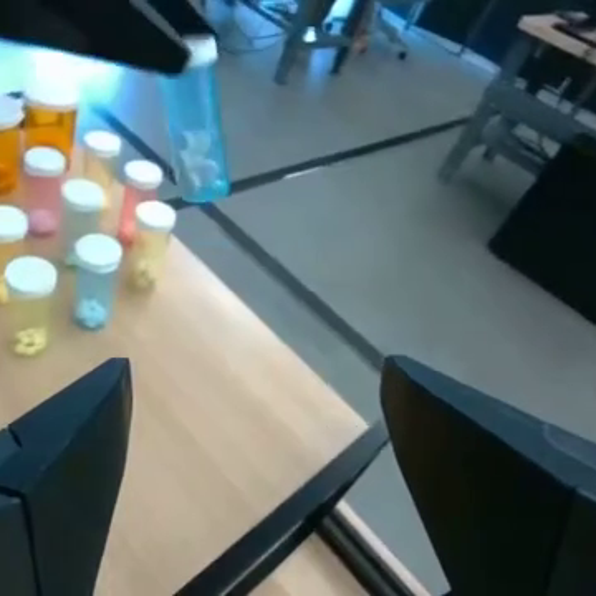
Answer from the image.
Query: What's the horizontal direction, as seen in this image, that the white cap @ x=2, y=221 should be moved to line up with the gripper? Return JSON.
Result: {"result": "right"}
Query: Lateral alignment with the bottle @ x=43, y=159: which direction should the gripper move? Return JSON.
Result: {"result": "left"}
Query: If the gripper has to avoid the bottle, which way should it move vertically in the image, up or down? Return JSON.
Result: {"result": "down"}
